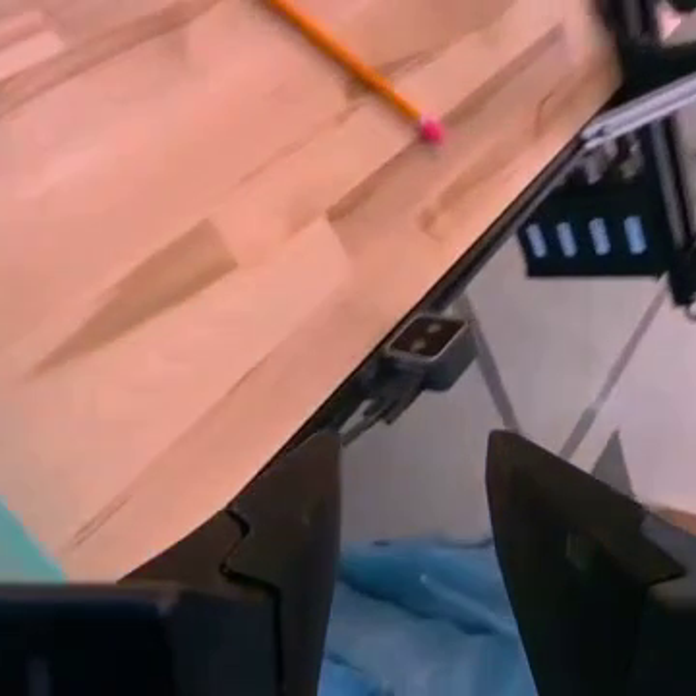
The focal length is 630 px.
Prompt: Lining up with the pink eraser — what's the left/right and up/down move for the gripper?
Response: 3.2 cm to the right, 5.5 cm up

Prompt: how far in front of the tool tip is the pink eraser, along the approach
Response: 36.1 cm

